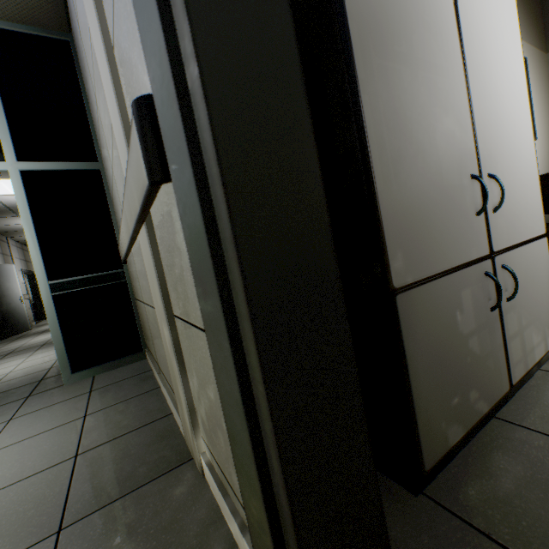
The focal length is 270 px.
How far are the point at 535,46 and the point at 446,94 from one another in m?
4.05

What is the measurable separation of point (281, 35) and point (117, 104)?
0.79 m

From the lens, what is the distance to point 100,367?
268 cm

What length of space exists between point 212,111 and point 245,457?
0.60m

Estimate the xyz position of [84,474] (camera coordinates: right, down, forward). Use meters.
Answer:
(-0.86, 0.90, 1.24)

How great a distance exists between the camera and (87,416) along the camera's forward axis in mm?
1812

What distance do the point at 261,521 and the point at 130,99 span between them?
1.19 m

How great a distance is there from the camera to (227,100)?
0.42m

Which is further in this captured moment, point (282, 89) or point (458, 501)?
point (458, 501)

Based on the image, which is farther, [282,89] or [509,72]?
[509,72]

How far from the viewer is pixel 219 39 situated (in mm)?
418

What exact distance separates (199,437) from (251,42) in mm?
1220

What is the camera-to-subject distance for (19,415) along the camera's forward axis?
2.05 m

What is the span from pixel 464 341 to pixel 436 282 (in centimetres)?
25

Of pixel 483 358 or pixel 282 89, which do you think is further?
pixel 483 358

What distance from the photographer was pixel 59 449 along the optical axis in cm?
149

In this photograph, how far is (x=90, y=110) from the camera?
272cm

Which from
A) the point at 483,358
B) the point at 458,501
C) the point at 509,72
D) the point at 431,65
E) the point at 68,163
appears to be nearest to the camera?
the point at 458,501

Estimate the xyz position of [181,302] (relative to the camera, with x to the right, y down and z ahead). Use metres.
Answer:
(-0.30, 0.09, 0.87)

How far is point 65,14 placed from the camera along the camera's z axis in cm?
247

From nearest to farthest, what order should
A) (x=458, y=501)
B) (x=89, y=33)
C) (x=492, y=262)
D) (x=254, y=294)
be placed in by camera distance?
(x=254, y=294), (x=458, y=501), (x=492, y=262), (x=89, y=33)

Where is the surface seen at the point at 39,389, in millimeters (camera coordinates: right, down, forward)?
(-2201, 1079, 2566)

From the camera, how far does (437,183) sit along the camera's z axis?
2.86ft
